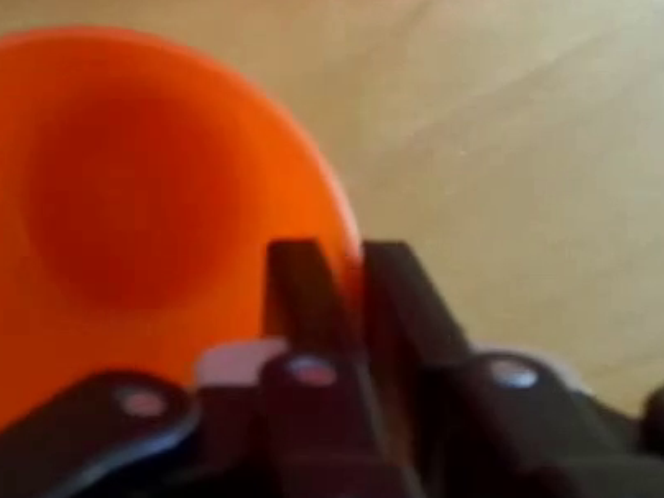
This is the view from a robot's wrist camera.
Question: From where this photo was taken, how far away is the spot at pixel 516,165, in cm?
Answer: 25.2 centimetres.

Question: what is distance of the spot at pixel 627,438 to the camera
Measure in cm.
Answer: 12.6 centimetres.

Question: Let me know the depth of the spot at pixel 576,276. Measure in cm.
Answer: 25.8 centimetres.

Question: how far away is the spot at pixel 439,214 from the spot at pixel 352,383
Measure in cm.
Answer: 12.8 centimetres.

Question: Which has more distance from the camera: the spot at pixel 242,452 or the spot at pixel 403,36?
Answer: The spot at pixel 403,36.

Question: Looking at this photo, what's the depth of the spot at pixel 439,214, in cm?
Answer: 25.3 centimetres.

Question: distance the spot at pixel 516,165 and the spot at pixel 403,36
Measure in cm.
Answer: 3.5 centimetres.

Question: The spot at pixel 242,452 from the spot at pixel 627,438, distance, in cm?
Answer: 3.7 centimetres.

